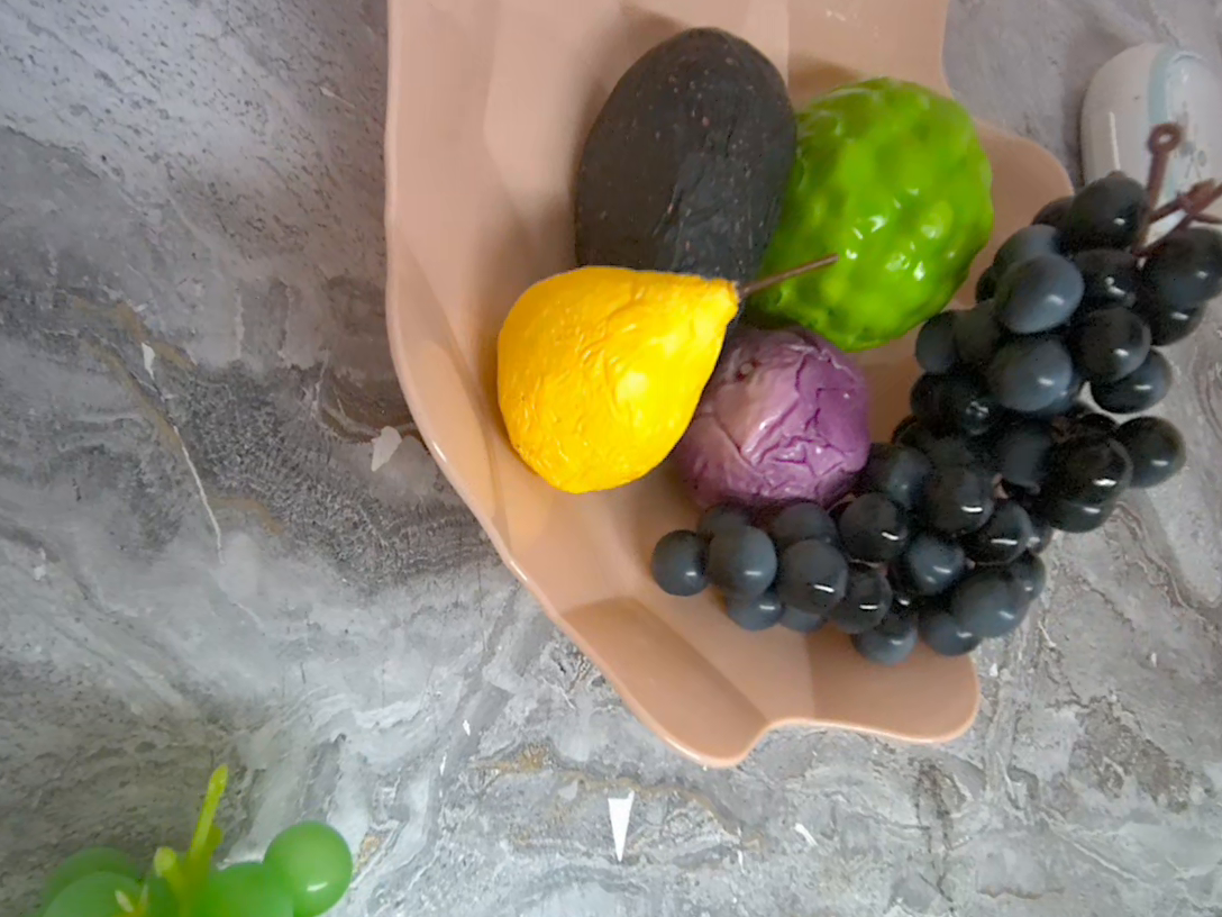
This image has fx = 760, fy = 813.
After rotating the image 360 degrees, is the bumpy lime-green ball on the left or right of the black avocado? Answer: right
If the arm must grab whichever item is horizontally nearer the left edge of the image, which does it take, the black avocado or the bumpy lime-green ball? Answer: the black avocado
